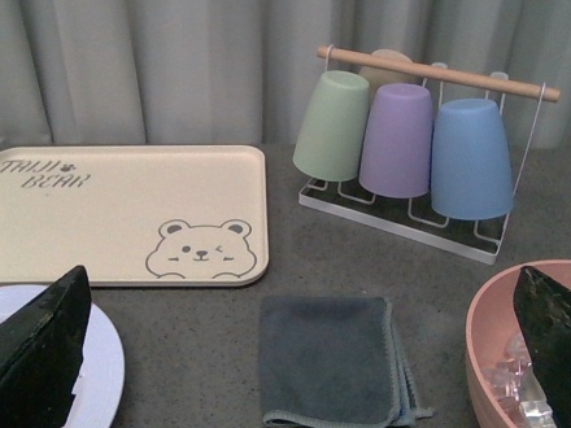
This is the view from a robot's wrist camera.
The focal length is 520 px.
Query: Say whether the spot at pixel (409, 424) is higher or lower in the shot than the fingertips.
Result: The spot at pixel (409, 424) is lower in the shot.
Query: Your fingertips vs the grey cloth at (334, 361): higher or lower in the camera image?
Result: In the camera image, the fingertips appear higher than the grey cloth at (334, 361).
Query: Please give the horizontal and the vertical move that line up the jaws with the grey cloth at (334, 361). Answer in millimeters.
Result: Move 62 millimetres right and 289 millimetres down to align with the grey cloth at (334, 361).
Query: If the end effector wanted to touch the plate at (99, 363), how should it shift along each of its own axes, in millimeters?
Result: Should be 126 millimetres left, 268 millimetres down and 194 millimetres forward.
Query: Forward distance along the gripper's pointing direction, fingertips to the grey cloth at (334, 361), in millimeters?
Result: 214 millimetres ahead.
